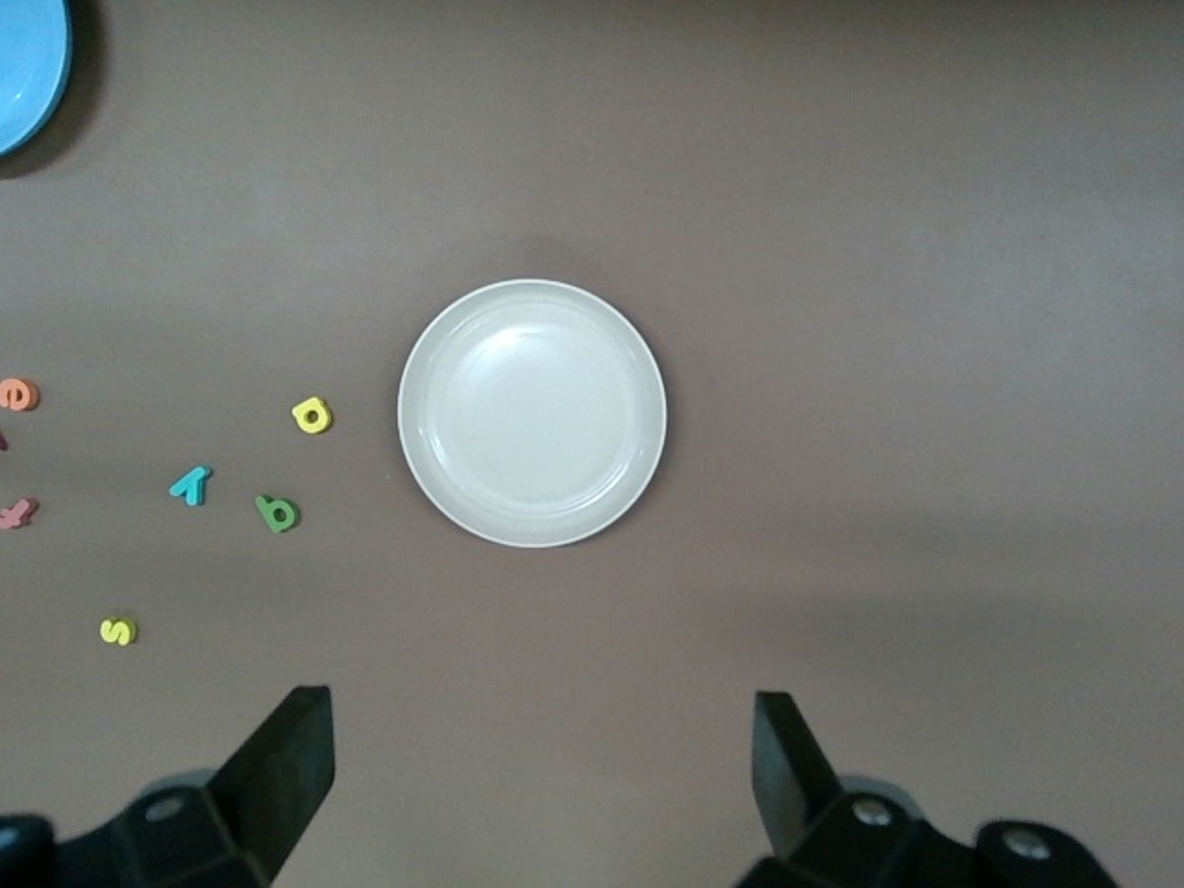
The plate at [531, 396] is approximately 7.8 in in width.
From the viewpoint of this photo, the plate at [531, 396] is 21.4 in away.
